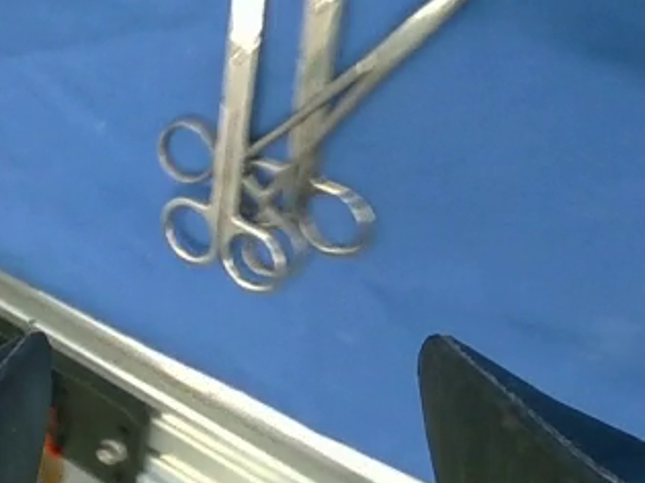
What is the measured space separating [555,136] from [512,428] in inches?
5.63

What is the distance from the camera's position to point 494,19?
0.220m

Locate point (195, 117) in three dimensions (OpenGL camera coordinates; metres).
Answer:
(-0.045, 0.044, -0.283)

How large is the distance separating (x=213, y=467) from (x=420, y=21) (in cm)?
24.8

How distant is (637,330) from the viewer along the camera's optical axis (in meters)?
0.248

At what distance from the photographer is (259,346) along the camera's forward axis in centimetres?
32.7

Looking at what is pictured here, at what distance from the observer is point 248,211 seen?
293 mm

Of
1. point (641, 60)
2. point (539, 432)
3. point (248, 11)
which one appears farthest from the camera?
point (248, 11)

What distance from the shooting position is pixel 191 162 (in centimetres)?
29.4

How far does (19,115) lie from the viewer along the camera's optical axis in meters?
0.324

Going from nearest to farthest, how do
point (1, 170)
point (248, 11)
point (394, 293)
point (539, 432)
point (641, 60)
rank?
1. point (539, 432)
2. point (641, 60)
3. point (248, 11)
4. point (394, 293)
5. point (1, 170)

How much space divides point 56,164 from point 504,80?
0.625 ft

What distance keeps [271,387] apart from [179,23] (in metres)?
0.153

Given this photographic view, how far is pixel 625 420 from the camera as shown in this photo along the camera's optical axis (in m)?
0.266

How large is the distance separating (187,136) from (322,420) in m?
0.129

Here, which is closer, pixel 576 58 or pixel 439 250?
pixel 576 58

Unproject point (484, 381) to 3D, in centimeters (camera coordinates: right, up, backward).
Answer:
(2.3, -2.0, -11.8)

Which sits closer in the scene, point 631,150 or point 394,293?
point 631,150

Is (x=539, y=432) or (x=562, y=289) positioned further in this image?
(x=562, y=289)

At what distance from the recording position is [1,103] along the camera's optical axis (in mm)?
325

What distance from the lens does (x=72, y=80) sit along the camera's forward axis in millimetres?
300

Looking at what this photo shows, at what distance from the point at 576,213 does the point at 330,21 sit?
9.0 centimetres

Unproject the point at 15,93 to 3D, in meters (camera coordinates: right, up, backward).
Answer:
(-0.125, 0.061, -0.318)
